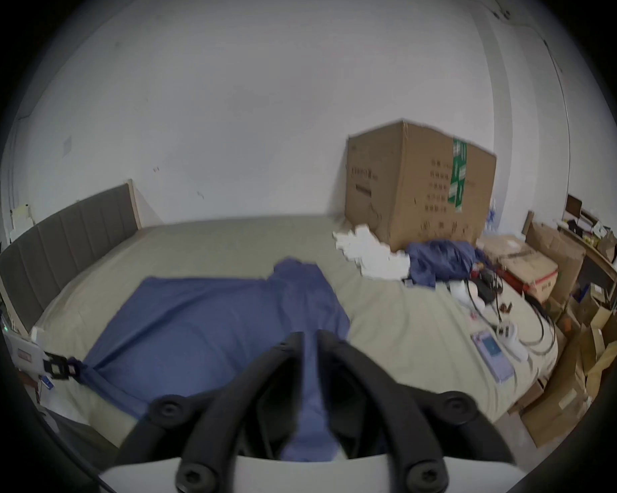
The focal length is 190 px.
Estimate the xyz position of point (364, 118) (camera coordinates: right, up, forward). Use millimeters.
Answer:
(338, 777, 954)

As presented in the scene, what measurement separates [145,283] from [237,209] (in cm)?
75.3

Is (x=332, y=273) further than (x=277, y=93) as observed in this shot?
No

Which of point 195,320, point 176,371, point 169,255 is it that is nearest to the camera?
point 176,371

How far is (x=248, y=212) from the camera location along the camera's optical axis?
116.2 cm

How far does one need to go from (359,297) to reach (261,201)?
0.889 metres

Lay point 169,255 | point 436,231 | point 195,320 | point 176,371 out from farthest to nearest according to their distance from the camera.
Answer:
point 169,255, point 436,231, point 195,320, point 176,371

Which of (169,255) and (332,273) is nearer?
(332,273)

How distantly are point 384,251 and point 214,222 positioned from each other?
0.950 m

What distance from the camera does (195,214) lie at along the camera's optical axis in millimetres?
1126

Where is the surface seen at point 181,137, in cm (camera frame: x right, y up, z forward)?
(-80.1, 68.8, 89.7)

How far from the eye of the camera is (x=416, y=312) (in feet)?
1.362

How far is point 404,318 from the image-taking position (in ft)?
1.311

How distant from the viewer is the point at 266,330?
14.91 inches

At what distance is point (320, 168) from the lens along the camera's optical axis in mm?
1084

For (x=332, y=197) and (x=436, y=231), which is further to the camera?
(x=332, y=197)

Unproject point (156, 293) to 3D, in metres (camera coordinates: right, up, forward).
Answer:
(-0.477, -0.142, 0.458)

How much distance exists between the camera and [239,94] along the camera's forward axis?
833 mm

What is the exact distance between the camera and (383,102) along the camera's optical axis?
90.1 centimetres

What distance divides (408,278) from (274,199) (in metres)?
0.891

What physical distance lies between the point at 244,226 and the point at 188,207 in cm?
50.7

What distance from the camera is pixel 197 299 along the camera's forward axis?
45.3 cm

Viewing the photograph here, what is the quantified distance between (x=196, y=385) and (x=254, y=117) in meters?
1.208
